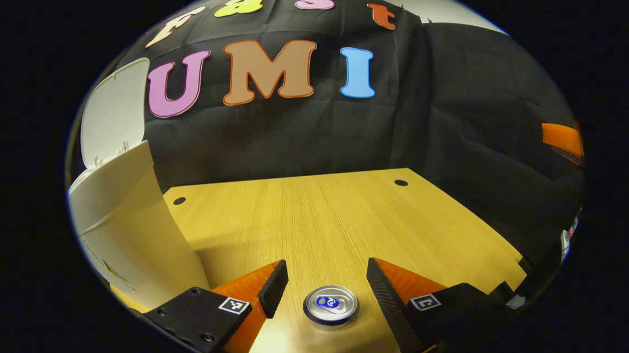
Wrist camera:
Could you estimate how far the pop can at (331, 305) is from the camera?
About 5.5 inches.
Judging from the image, how far is the spot at pixel (224, 262) from the spot at pixel (292, 101)?
About 23.5 inches.
How far from the camera would you say the desktop at (331, 218) is?
About 15.5 inches.
Looking at this photo, what's the depth of the spot at pixel (354, 279)?
About 9.2 inches.
